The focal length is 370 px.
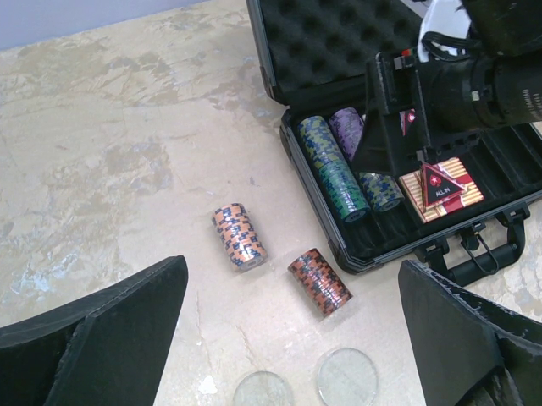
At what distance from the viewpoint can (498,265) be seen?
39.9 centimetres

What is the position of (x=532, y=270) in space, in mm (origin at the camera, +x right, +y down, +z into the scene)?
(327, 85, 422)

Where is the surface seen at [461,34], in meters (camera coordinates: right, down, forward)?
(0.155, -0.137, 0.279)

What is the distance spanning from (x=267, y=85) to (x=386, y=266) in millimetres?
268

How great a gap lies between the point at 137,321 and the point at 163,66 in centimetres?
50.4

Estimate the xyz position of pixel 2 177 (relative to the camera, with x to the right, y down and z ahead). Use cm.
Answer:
(-31.4, -3.0, 46.4)

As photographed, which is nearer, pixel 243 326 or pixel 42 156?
pixel 243 326

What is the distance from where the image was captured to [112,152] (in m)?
0.480

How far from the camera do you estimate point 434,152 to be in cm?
29.7

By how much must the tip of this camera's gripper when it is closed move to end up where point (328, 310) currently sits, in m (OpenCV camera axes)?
(0.050, 0.086, 0.222)

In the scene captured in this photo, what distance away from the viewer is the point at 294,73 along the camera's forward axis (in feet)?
1.481

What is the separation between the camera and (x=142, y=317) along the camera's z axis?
0.370 feet

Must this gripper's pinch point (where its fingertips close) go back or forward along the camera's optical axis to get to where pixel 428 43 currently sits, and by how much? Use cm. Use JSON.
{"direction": "forward", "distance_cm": 13.3}

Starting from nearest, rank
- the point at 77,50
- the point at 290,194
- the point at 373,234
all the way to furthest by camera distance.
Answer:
the point at 373,234
the point at 290,194
the point at 77,50

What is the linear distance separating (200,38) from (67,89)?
0.198 meters

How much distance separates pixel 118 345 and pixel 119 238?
359 millimetres

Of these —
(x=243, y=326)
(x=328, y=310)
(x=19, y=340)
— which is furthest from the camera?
(x=243, y=326)

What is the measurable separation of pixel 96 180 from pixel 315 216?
0.879ft

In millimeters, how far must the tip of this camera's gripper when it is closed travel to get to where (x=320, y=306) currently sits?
246

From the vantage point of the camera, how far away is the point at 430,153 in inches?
11.76

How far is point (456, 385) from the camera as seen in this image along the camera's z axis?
86 millimetres

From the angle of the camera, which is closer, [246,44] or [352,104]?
[352,104]

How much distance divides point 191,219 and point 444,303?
1.237ft

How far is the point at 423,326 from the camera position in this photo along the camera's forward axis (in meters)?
0.110

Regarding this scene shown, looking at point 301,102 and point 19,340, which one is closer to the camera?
point 19,340

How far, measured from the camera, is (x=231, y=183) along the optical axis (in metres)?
0.465

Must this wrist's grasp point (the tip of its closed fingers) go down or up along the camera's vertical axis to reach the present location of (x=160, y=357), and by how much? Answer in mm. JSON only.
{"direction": "down", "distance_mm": 26}
